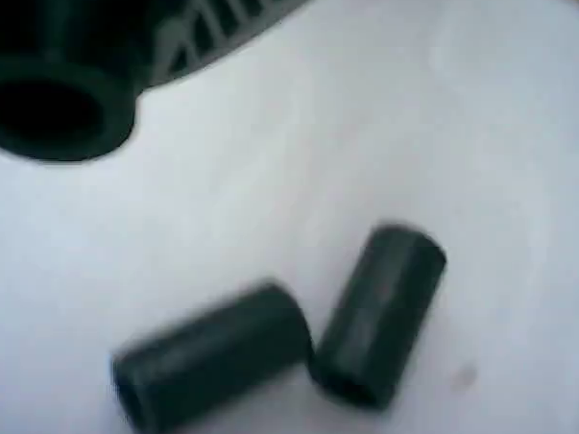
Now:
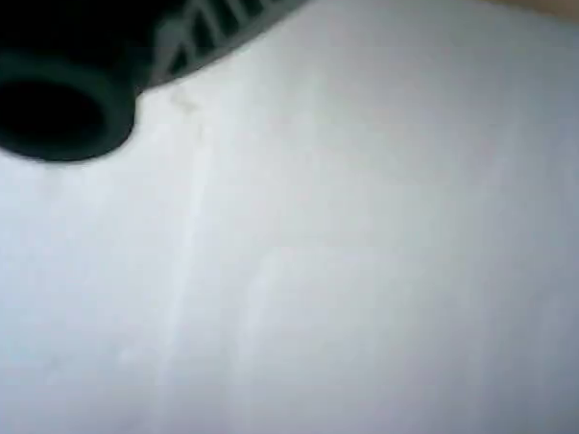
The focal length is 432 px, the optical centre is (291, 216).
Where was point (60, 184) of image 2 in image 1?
[161, 251]
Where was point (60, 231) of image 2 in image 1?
[143, 287]
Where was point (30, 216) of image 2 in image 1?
[121, 265]
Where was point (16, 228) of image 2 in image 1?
[104, 270]
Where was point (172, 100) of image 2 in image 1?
[293, 223]
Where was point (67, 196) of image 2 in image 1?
[163, 262]
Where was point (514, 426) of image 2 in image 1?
out of view
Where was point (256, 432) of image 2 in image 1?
out of view
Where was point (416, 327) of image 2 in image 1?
out of view
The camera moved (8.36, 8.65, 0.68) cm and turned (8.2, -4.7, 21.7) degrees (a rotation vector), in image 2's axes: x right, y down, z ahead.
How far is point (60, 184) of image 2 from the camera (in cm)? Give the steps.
Match in image 1: (161, 251)
Lens distortion: small
Without the rotation = (161, 251) rotated by (-8.2, 4.7, -21.7) degrees = (229, 352)
Parallax in x = 229 − 60 = 169 px
Pixels from centre = 229 − 291 = -62 px
Depth = (focal length × move right − pixels from centre × move ahead) ÷ parallax = (432 × 8.36 − (-62) × 0.68) ÷ 169 = (3611.52 − (-42.16)) ÷ 169 = 3653.68 ÷ 169 = 21.6 cm
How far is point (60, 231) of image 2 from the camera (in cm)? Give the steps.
Match in image 1: (143, 287)
Lens distortion: small
Without the rotation = (143, 287) rotated by (-8.2, 4.7, -21.7) degrees = (224, 394)
Parallax in x = 224 − 60 = 164 px
Pixels from centre = 224 − 291 = -67 px
Depth = (focal length × move right − pixels from centre × move ahead) ÷ parallax = (432 × 8.36 − (-67) × 0.68) ÷ 164 = (3611.52 − (-45.56)) ÷ 164 = 3657.08 ÷ 164 = 22.3 cm
